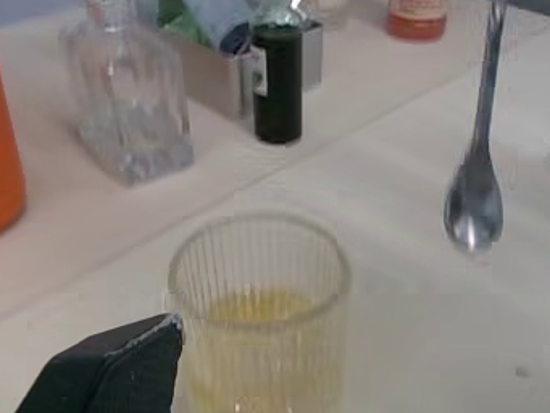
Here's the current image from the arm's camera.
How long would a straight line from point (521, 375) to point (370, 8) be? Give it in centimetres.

54.7

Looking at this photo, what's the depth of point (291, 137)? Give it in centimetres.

49.7

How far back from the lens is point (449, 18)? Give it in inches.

29.1

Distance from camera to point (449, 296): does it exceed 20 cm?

yep

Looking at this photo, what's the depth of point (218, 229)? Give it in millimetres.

269

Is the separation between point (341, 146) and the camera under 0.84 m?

yep

